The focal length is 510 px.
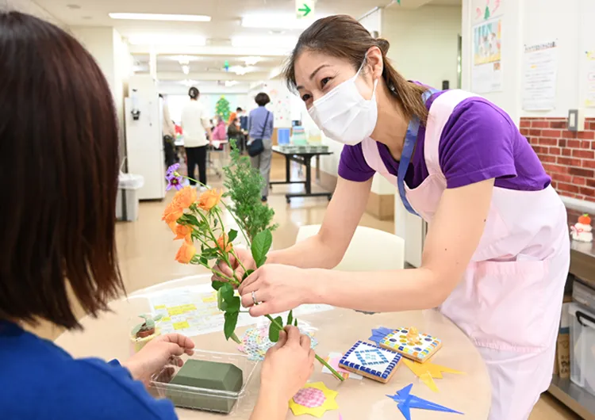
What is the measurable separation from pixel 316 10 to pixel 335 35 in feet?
18.8

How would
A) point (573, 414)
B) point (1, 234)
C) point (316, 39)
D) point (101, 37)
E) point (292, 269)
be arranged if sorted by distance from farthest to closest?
point (101, 37)
point (573, 414)
point (316, 39)
point (292, 269)
point (1, 234)

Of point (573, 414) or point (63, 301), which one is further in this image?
point (573, 414)

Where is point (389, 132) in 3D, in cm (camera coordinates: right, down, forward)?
(25, -21, 143)

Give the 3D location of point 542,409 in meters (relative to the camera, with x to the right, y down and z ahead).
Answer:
(1.18, 0.96, 2.48)

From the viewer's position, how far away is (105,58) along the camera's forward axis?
7.73 m

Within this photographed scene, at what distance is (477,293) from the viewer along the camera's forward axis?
1.42 meters

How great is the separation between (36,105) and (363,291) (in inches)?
30.4

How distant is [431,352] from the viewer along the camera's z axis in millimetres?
1279

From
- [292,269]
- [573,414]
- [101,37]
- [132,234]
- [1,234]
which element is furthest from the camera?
[101,37]

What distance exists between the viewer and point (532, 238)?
4.42 feet

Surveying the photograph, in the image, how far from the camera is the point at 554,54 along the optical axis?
2867 mm

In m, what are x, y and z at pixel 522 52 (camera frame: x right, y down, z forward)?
(1.37, -0.96, 3.13)

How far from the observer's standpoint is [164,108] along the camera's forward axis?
29.9 ft

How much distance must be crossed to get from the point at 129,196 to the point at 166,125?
9.89 feet

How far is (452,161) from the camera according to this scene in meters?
1.17

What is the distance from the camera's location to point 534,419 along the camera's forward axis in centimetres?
238

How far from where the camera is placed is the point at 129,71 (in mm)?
9227

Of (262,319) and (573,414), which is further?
(573,414)

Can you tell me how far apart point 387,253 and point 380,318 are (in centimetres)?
60

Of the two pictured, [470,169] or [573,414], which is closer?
[470,169]

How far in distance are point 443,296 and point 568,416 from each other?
1742mm

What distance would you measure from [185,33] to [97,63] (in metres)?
8.51
